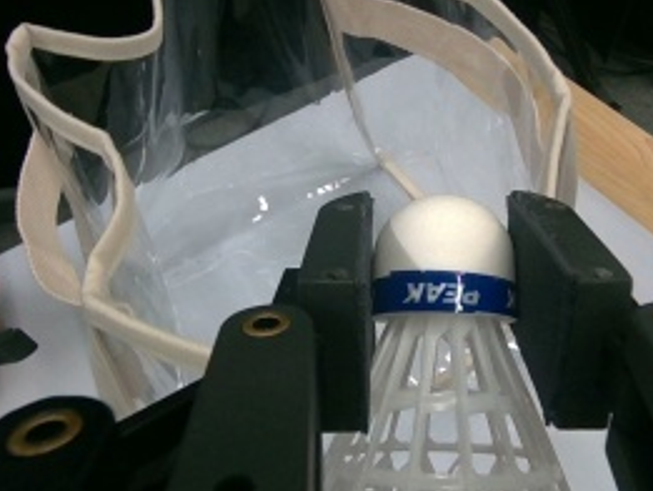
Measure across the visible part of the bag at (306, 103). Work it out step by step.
Physical span ≈ 22.4 cm
Edge pixels: (24, 241), (503, 8)
Apparent span = √((503 − 24)² + (241 − 8)²) = 533 px
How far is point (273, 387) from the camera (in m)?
0.063
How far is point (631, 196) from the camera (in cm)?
44.5
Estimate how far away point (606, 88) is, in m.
1.478
